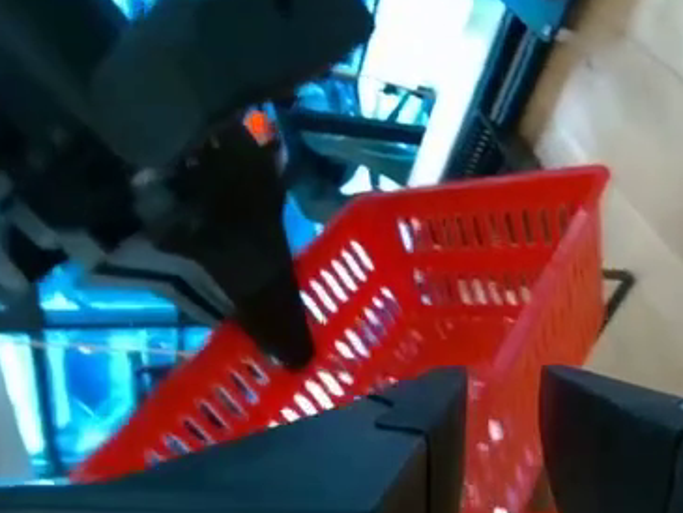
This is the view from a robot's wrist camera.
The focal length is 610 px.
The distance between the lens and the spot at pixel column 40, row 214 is 207 millimetres.
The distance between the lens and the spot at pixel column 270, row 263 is 232 millimetres.
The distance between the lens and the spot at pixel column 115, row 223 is 211 millimetres.
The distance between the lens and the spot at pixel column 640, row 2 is 475 millimetres.
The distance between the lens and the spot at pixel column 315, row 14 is 167 millimetres.
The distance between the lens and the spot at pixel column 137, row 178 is 205 millimetres.
